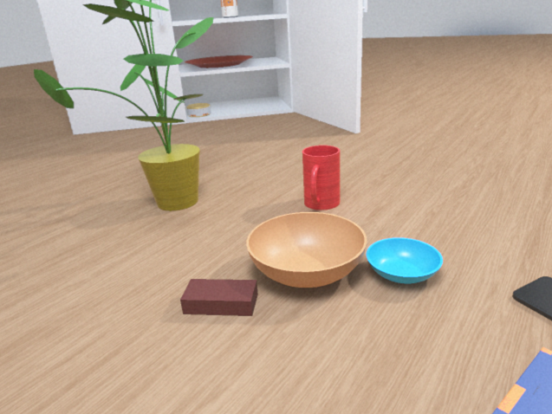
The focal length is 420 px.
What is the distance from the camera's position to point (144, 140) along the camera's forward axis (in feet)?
4.22

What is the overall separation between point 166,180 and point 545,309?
0.61 meters

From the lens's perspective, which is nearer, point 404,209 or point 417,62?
point 404,209

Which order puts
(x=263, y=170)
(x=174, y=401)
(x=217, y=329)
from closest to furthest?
1. (x=174, y=401)
2. (x=217, y=329)
3. (x=263, y=170)

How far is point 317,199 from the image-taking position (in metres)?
0.73

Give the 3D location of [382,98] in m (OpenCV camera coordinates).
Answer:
(0.416, -0.424, 1.636)

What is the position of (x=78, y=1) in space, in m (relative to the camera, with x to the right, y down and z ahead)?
(-0.589, -0.614, 1.252)

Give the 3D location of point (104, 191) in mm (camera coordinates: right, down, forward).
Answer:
(-376, -33, 919)

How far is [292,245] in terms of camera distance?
0.64 meters

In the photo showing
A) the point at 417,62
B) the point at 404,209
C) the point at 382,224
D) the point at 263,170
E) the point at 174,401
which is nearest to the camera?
the point at 174,401

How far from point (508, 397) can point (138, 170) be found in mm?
909

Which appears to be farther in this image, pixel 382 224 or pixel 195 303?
pixel 382 224

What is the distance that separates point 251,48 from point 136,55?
105.4cm

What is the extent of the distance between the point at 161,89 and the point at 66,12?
695 mm

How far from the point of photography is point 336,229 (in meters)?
0.63

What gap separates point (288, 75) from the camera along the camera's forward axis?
4.892ft

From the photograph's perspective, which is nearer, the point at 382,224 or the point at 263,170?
the point at 382,224

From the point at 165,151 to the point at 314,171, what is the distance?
288mm

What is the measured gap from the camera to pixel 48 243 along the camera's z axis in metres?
0.72

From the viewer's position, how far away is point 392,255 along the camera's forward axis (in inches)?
23.62

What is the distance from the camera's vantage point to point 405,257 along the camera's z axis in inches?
23.48

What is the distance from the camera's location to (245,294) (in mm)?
514

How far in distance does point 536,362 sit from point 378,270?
0.20 m
